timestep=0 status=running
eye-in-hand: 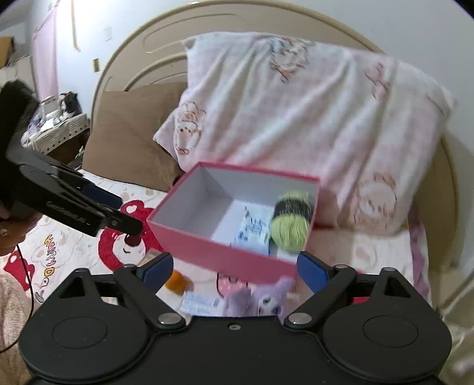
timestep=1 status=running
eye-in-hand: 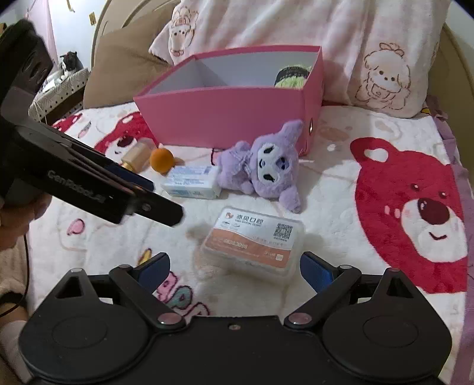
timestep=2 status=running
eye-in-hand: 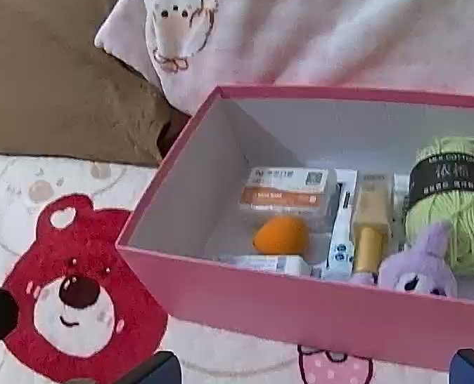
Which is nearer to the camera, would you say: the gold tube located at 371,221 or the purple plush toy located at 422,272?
purple plush toy
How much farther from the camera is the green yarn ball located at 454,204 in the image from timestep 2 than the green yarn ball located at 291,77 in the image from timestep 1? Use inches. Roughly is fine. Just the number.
3
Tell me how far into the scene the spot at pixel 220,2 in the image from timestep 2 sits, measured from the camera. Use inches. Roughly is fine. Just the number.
20
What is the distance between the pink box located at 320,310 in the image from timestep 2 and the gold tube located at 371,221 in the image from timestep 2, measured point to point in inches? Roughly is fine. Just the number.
4
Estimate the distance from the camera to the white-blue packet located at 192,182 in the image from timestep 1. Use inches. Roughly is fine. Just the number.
11
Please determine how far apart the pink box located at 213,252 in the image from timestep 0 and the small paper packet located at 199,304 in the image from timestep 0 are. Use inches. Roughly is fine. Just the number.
4
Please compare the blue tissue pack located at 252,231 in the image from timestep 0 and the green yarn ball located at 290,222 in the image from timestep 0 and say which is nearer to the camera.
green yarn ball
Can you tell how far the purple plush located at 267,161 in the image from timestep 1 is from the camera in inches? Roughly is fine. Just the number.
10
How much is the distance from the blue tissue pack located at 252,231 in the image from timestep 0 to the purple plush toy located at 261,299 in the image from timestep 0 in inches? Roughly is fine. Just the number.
6
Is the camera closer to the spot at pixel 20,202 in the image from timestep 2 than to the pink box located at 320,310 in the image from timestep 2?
no
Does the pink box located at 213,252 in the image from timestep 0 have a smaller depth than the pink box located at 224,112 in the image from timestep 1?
no
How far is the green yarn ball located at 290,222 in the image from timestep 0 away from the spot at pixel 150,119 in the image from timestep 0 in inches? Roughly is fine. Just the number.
20
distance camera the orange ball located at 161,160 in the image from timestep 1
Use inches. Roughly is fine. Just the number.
13
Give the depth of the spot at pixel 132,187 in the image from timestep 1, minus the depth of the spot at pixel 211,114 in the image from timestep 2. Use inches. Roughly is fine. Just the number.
-15
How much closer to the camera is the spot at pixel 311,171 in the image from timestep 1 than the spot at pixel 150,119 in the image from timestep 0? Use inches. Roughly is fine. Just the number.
13
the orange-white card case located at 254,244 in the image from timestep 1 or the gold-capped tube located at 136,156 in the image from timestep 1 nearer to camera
orange-white card case
